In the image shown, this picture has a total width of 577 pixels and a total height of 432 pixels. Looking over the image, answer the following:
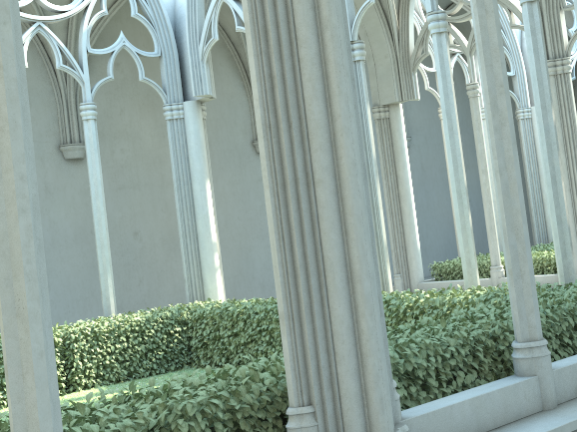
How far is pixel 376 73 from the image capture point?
1700 centimetres

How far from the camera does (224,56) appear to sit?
20063mm

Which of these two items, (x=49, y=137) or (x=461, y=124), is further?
(x=461, y=124)

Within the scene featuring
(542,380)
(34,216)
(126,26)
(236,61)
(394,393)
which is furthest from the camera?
(236,61)

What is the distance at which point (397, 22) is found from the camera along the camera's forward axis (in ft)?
54.6

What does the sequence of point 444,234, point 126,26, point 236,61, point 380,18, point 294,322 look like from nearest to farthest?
point 294,322 < point 380,18 < point 126,26 < point 236,61 < point 444,234

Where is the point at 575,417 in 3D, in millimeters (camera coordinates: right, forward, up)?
(1762, 5373, -1240)

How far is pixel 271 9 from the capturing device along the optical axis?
15.1 ft

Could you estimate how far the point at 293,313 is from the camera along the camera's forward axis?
456cm

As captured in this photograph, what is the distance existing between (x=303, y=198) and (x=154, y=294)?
14202 mm

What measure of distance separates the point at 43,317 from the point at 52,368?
22 centimetres

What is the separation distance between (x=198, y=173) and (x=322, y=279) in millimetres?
9652

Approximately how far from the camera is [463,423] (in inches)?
205

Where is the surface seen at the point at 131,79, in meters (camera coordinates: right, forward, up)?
(-3.25, 18.55, 2.84)

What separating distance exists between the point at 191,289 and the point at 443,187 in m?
11.8

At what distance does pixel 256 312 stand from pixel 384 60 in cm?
721

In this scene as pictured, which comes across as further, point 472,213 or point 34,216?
point 472,213

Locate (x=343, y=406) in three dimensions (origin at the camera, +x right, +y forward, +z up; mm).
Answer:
(284, 4541, -971)

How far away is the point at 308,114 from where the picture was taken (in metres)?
4.59

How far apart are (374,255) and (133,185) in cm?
1398

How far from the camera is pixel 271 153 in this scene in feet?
15.1

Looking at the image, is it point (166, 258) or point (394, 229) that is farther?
point (166, 258)

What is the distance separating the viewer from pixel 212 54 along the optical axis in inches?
782
